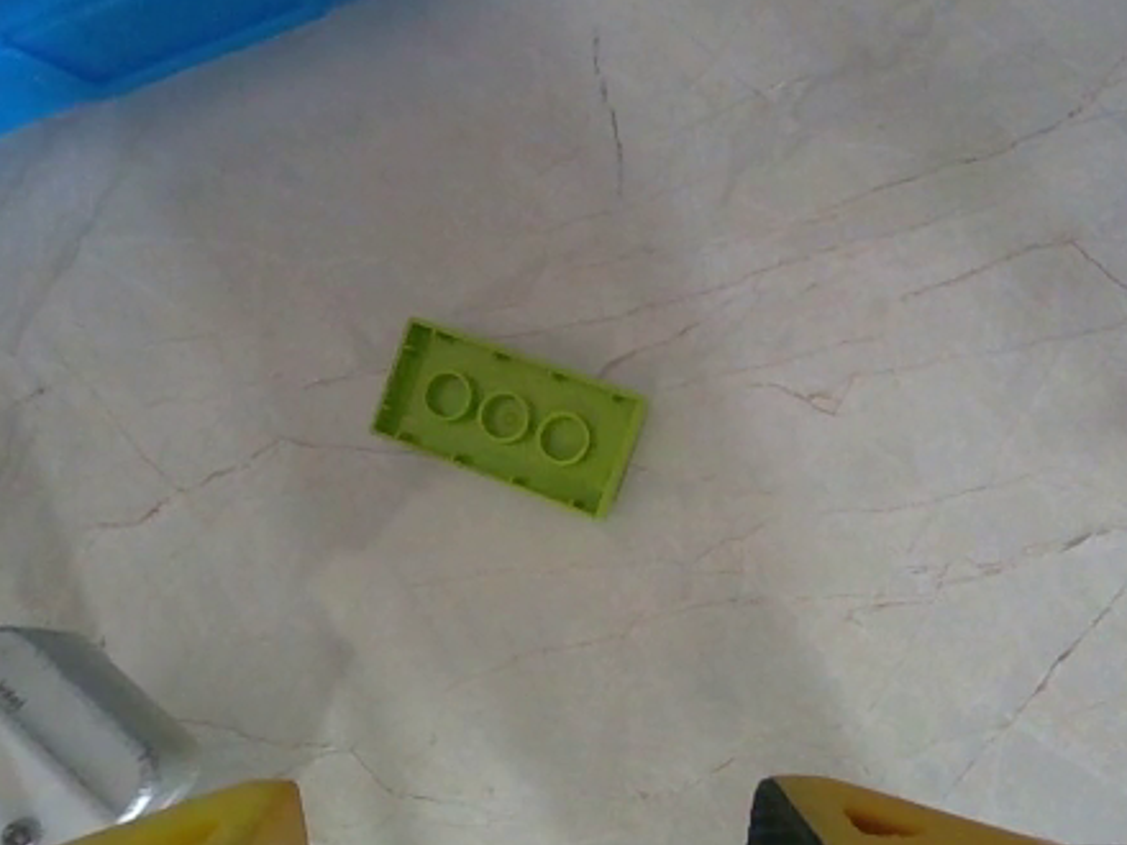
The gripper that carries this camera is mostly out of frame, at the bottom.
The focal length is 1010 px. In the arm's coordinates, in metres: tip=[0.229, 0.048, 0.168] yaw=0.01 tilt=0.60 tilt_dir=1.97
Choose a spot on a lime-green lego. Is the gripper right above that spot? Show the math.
Lime-green lego: pixel (528, 423)
Going straight down, the gripper lands at: (690, 652)
Gap right in the picture ~ -0.037 m
Gap up in the picture ~ 0.056 m
Picture right, in the arm's axes = (cos(yaw), sin(yaw)) = (cos(0.01), sin(0.01)) = (1.000, 0.010)
Picture up, in the arm's axes = (-sin(yaw), cos(yaw)) = (-0.010, 1.000)
Move = gap right * picture right + gap up * picture up = -0.037 * (1.000, 0.010) + 0.056 * (-0.010, 1.000) = (-0.038, 0.056) m
New position = tip + move = (0.229, 0.048) + (-0.038, 0.056) = (0.191, 0.104) m
Distance to move = sqrt((-0.038)**2 + 0.056**2) = 0.068 m
Lined up (within 0.02 m)? 0.068 >= 0.02, so no
